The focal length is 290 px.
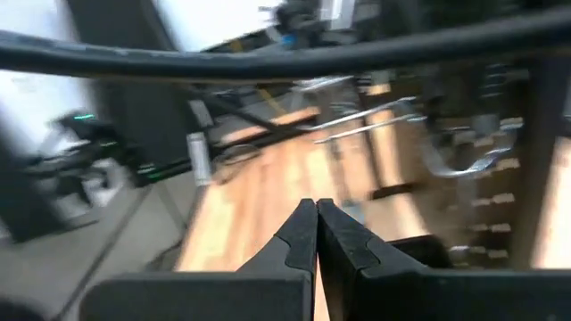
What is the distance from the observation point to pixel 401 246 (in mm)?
297

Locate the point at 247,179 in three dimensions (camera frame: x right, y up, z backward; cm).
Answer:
(-10.8, -4.7, -72.3)

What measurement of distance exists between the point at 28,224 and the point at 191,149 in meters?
2.541

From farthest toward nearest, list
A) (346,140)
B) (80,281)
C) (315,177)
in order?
1. (80,281)
2. (346,140)
3. (315,177)

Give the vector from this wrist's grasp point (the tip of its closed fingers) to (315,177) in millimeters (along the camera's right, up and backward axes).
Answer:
(43, -19, -528)

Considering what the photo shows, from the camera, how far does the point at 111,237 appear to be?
2.278m

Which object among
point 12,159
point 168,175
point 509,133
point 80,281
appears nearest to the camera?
point 509,133

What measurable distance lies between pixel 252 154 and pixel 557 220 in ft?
2.140

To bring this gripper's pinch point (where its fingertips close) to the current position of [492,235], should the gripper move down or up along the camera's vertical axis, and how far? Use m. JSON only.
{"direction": "down", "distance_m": 0.035}

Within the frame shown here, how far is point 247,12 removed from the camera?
267.6 centimetres

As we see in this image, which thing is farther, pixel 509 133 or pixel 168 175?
pixel 168 175

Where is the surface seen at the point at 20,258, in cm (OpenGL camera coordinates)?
(-228.1, -82.1, -242.0)

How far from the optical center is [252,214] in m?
0.603

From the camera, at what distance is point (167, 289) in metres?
0.035

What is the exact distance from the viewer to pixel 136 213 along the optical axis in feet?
8.178

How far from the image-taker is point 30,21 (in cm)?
229.5

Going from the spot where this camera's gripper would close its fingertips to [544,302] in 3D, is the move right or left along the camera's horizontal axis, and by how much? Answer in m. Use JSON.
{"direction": "right", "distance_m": 0.020}

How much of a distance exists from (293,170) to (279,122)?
0.319 m

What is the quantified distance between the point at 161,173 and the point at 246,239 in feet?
1.602

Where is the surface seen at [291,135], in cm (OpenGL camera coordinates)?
(0.1, 7.2, -83.4)

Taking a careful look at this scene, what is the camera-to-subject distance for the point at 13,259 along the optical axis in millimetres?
2424

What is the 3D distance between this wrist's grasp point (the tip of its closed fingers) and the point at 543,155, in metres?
0.126

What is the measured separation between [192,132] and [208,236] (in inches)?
14.18

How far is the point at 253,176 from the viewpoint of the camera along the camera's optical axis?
0.726m

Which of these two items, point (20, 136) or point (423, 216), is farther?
point (20, 136)

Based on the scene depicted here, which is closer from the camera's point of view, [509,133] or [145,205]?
[509,133]

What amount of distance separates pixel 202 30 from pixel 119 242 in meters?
2.024
